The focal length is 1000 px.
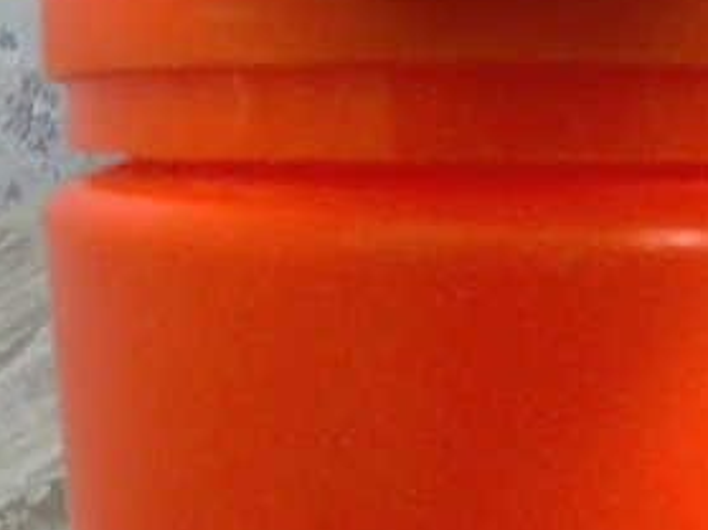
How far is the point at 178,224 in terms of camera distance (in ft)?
0.150

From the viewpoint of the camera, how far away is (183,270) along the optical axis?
0.046 metres

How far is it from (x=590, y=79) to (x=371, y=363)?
1.5 centimetres

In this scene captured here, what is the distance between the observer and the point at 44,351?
0.501m

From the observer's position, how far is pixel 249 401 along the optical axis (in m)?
0.045

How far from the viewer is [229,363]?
0.045m

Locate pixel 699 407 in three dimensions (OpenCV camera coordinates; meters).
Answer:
(0.015, 0.006, 0.042)

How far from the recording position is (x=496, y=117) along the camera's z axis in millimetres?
43

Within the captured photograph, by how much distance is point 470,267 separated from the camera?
42 millimetres

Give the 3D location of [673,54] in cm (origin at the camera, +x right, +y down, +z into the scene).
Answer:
(1.3, -0.9, 4.1)

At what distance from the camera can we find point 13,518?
0.414 meters

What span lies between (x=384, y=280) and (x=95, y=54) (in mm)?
19

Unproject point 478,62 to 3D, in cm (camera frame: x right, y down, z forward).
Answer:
(0.5, -0.9, 4.2)

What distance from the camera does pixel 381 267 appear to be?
42 mm

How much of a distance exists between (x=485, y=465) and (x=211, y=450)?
0.013 m

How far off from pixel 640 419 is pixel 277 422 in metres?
0.016

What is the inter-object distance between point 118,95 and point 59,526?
38.9 centimetres
